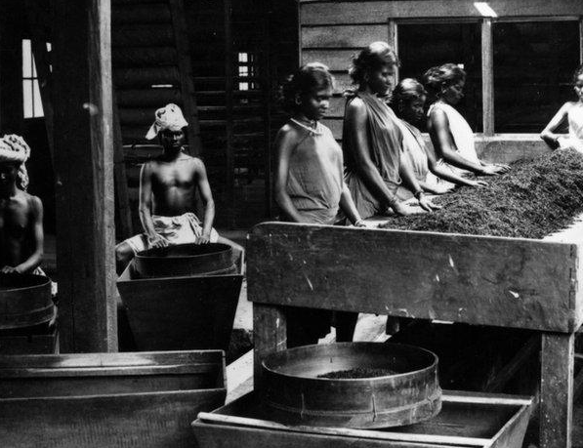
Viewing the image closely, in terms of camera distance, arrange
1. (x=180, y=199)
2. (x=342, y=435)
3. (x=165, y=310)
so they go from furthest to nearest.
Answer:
(x=180, y=199) > (x=165, y=310) > (x=342, y=435)

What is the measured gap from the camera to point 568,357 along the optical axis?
14.9ft

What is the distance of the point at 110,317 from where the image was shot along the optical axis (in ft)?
17.5

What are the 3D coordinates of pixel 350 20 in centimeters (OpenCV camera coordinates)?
(58, -203, 1089)

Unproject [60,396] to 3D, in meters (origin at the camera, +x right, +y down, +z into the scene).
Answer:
(-1.07, 0.80, 5.00)

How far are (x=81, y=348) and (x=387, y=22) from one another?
6400mm

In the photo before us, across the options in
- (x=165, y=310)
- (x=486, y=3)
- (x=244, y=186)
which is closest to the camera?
(x=165, y=310)

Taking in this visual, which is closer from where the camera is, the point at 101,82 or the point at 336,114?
the point at 101,82

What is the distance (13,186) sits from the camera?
664 centimetres

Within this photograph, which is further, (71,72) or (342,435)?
(71,72)

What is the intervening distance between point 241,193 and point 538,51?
216 inches

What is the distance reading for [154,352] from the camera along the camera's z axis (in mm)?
5140

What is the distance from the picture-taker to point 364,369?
454cm

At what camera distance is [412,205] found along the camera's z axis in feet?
19.7

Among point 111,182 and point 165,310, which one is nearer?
point 111,182

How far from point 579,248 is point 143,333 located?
2942mm

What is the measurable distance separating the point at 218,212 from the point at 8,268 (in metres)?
9.03

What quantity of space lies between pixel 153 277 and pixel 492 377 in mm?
2032

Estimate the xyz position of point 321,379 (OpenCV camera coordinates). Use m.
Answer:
(0.11, 0.59, 4.16)

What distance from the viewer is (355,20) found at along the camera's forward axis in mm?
10879

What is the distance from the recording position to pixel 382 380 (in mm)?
4115

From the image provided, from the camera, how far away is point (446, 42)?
1682 centimetres

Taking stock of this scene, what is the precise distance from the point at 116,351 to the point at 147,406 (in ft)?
2.50
